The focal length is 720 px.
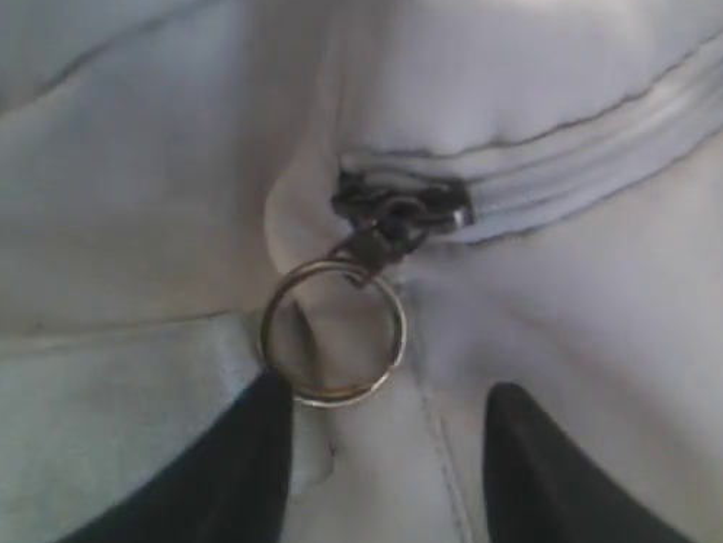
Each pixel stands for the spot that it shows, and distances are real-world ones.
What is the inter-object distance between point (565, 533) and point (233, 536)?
0.120ft

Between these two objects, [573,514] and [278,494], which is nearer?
[573,514]

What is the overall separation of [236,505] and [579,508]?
3.9 cm

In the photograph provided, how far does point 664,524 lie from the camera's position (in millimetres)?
79

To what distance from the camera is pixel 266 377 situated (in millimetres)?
115

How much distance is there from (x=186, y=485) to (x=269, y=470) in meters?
0.02

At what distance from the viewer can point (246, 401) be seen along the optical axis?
0.338 feet

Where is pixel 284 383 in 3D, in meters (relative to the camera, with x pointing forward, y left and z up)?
(0.114, 0.012, -0.018)

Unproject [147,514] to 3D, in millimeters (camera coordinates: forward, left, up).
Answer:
(78, 22, -25)

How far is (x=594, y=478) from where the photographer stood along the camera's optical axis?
0.288 feet

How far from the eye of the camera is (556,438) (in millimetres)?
97

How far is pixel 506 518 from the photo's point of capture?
0.10 meters

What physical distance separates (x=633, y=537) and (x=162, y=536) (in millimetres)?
48

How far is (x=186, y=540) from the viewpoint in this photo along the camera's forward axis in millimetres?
72

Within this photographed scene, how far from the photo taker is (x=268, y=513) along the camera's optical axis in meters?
0.10
